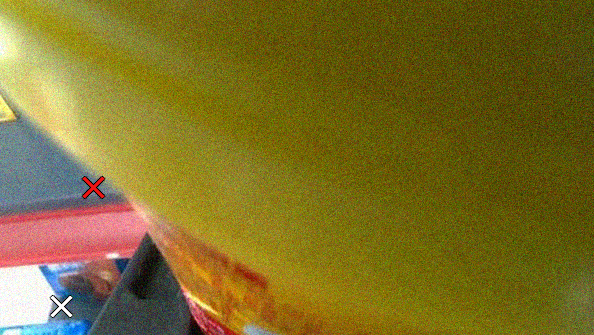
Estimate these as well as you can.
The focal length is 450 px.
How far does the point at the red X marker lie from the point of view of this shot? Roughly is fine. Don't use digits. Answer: twenty-eight centimetres
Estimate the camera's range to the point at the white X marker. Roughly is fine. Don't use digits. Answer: fifty-eight centimetres
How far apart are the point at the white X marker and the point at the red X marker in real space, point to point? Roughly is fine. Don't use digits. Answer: thirty-nine centimetres
